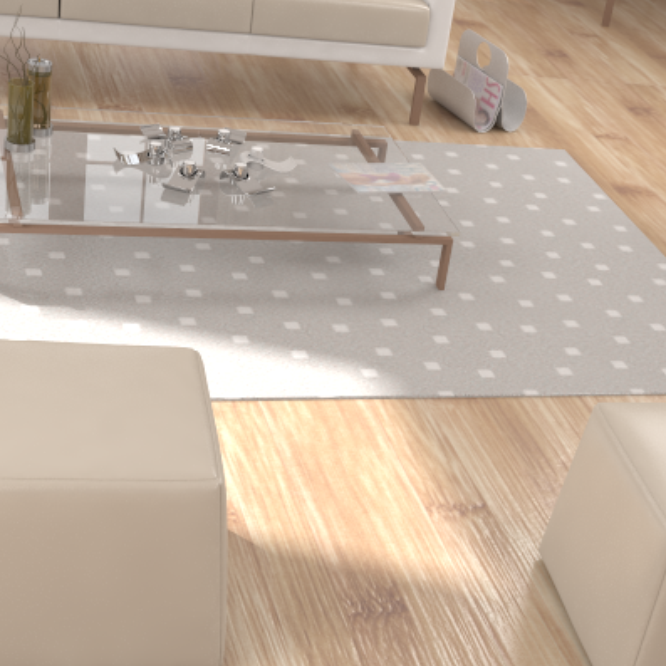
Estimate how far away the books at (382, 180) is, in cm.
402.7
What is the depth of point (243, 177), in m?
3.758
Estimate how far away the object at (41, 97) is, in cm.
380.1
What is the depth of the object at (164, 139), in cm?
393.9
